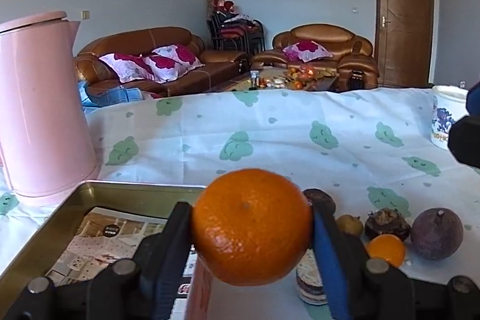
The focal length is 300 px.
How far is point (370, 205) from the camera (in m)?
0.31
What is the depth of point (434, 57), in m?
3.76
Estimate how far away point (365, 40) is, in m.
3.70
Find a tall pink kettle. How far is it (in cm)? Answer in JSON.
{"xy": [44, 152], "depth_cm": 30.0}
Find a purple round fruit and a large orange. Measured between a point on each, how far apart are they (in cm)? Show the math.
Purple round fruit: pixel (437, 230), depth ≈ 20.9 cm
Large orange: pixel (252, 217), depth ≈ 9.9 cm
Difference across the image ≈ 16.7 cm
Depth difference = 20.9 - 9.9 = 11.0 cm
Distance = √(difference across the image² + depth difference²) = √(16.7² + 11.0²) = 20.0 cm
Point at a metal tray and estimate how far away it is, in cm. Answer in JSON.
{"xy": [137, 199], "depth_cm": 28.5}
